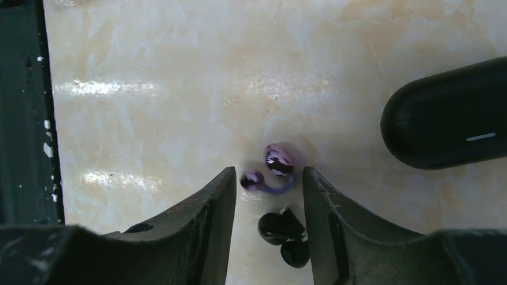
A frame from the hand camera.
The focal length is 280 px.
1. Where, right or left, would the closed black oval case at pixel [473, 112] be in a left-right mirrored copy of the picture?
left
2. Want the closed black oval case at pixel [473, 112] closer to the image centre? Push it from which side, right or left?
right
